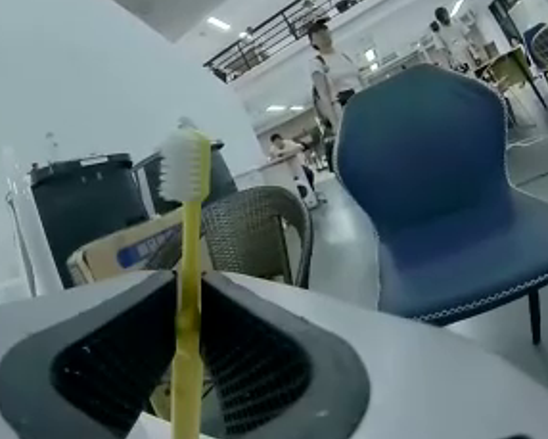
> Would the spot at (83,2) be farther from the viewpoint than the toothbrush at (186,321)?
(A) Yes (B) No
A
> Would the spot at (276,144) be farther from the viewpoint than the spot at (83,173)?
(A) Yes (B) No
A
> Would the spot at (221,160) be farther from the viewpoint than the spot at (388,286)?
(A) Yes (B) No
A
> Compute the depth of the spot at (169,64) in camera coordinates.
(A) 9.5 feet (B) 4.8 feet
A
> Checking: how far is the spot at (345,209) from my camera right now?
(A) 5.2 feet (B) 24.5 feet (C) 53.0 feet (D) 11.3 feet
D
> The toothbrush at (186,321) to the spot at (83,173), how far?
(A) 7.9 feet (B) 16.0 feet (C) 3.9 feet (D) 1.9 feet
C
